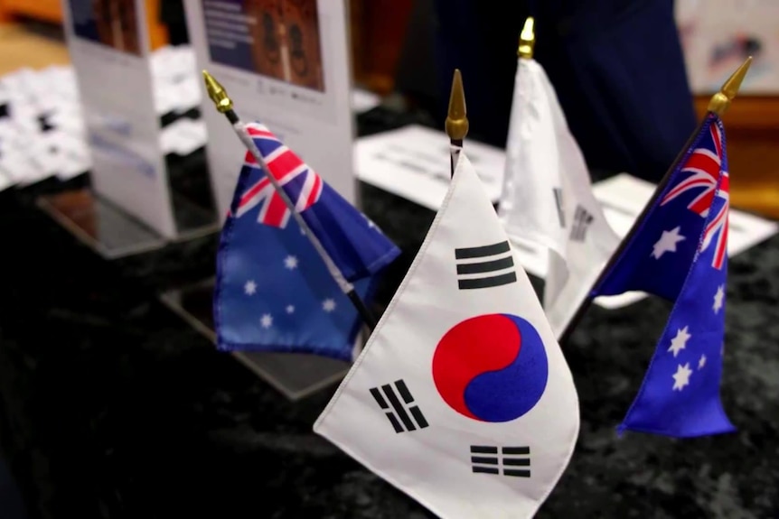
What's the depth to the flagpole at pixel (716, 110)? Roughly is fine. 66 centimeters
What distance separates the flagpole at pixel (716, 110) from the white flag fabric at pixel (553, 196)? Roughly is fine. 13 centimeters
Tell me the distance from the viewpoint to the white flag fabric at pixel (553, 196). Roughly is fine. 75 centimeters
